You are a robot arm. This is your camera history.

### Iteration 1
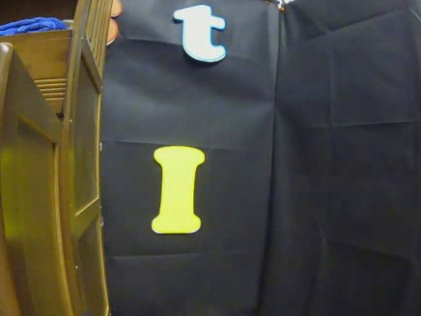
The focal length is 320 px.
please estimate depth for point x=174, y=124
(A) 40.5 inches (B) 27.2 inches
(A)

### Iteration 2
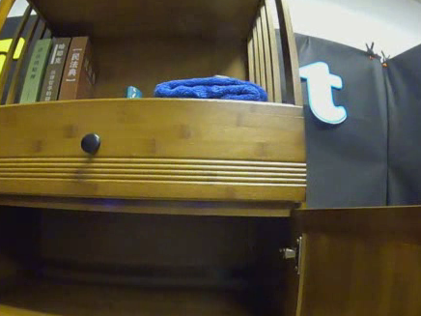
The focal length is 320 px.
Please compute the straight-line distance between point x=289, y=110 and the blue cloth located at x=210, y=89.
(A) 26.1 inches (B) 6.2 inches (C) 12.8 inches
(B)
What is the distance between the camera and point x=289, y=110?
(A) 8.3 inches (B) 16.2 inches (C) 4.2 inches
(B)
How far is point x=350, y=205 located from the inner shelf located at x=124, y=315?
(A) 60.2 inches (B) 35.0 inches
(B)
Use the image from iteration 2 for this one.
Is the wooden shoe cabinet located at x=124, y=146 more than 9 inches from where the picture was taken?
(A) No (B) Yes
(B)
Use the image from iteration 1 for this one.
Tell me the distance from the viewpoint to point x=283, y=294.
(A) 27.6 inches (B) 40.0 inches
(B)
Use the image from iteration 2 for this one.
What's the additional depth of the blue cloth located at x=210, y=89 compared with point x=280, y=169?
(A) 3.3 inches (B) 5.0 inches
(B)
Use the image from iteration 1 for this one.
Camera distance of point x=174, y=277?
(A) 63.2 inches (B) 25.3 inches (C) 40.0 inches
(C)
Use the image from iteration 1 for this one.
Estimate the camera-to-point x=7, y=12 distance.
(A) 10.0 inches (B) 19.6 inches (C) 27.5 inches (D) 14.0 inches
(C)
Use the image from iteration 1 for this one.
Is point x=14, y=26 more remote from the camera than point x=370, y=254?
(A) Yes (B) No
(B)
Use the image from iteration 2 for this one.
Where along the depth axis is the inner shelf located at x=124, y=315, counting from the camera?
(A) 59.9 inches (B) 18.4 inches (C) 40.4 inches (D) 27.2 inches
(B)
